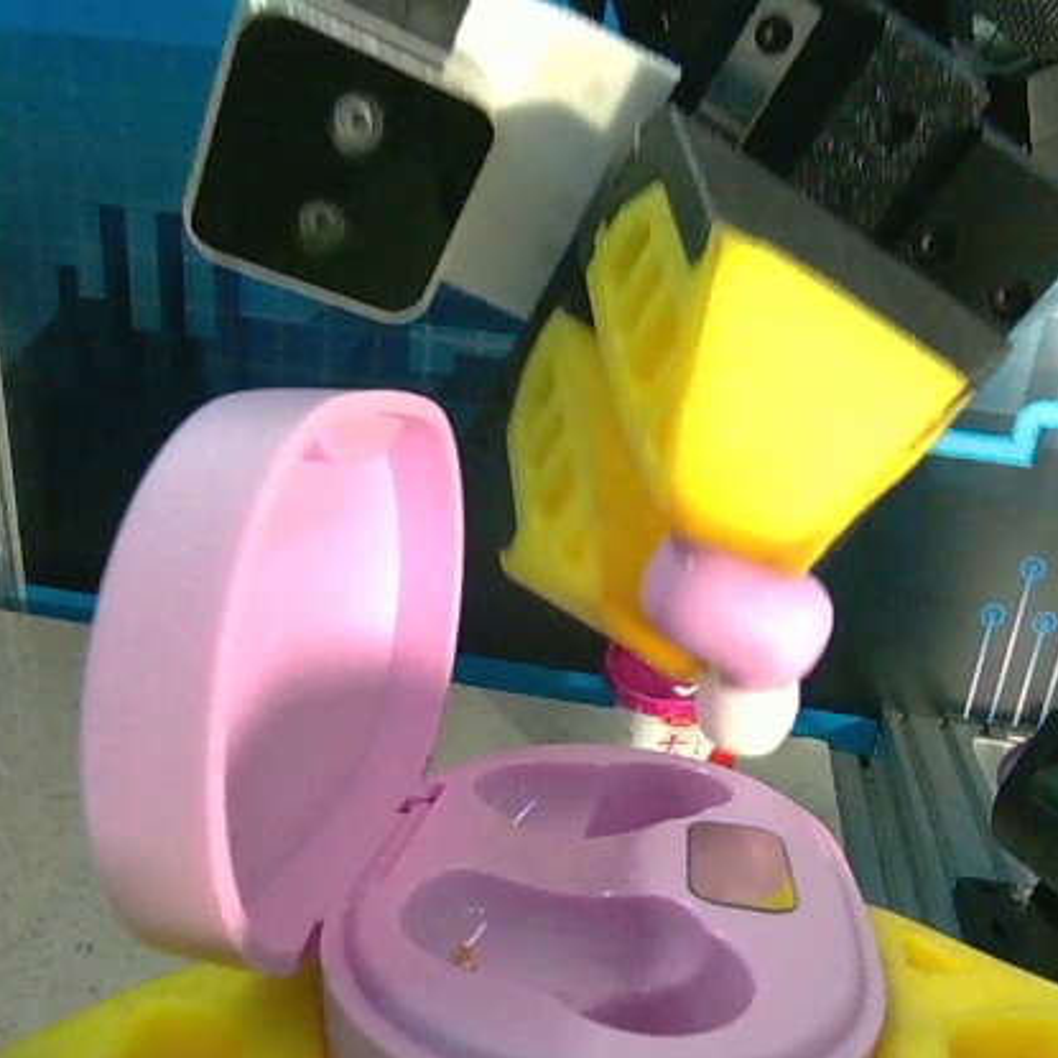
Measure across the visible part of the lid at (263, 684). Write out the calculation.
Real size ≈ 3.8 cm
Edge pixels: (204, 958), (328, 393)
Apparent size = √((328 - 204)² + (958 - 393)²) = 578 px
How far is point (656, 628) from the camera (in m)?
0.109
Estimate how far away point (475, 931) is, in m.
0.074
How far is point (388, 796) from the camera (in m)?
0.092
